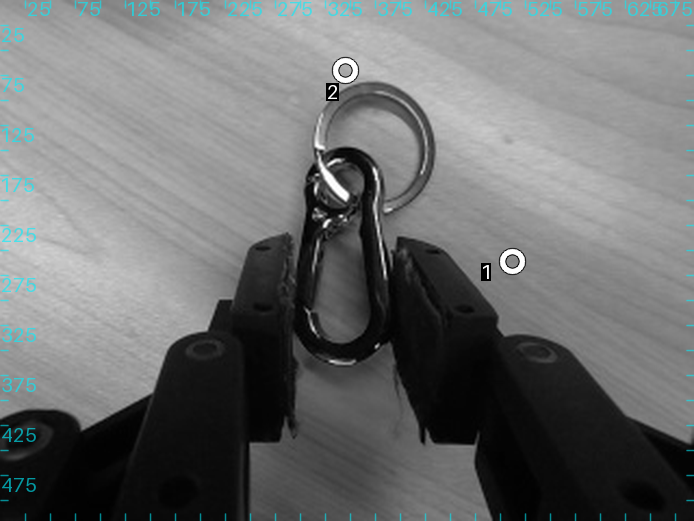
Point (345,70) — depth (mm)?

About 113 millimetres

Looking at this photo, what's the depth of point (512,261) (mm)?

About 120 millimetres

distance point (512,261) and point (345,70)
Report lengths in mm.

About 62 millimetres

